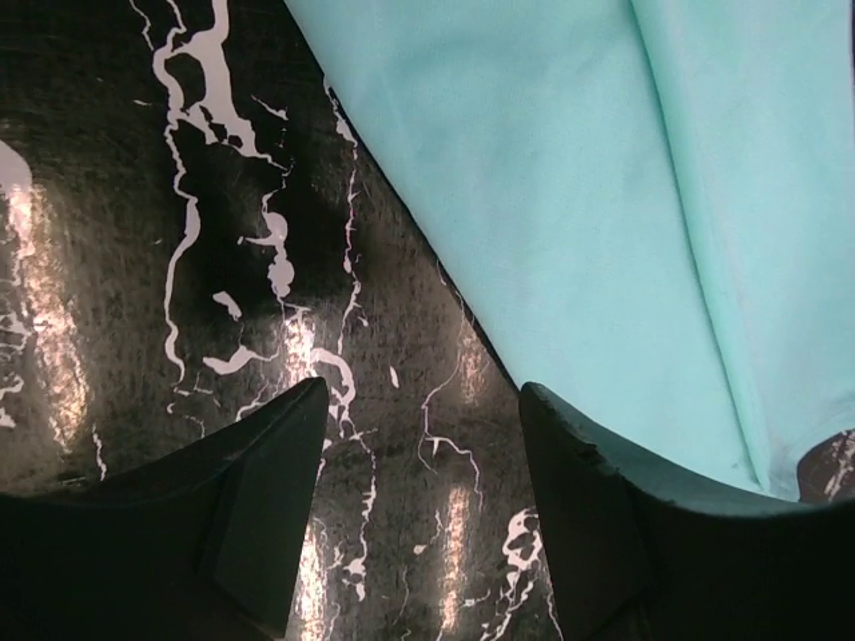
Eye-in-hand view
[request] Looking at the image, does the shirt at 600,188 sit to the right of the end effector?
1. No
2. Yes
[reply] 2
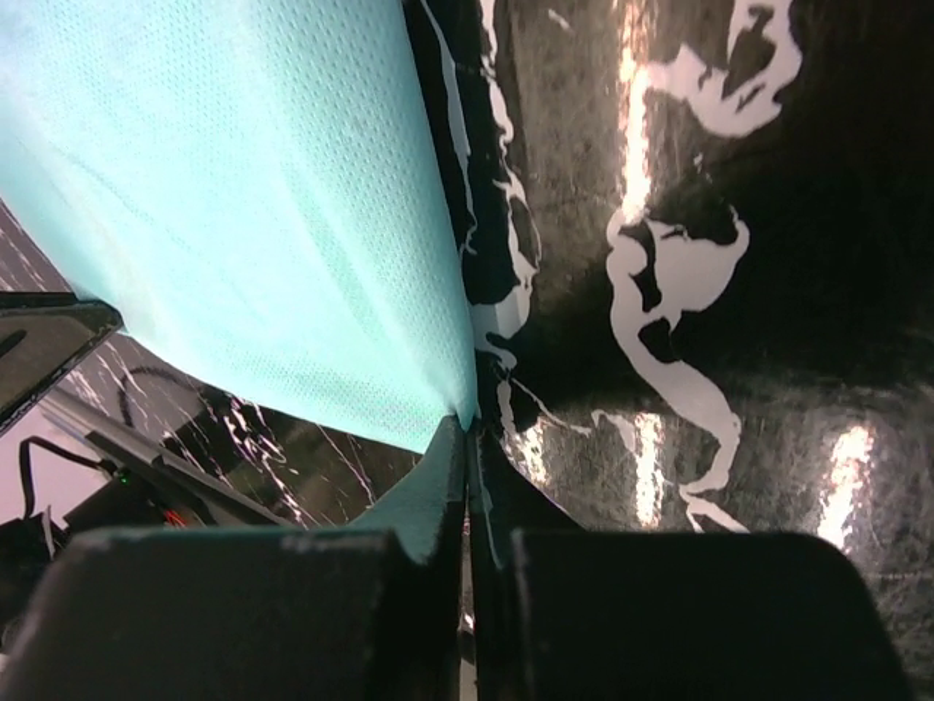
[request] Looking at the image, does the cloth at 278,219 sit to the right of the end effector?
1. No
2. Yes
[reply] 1
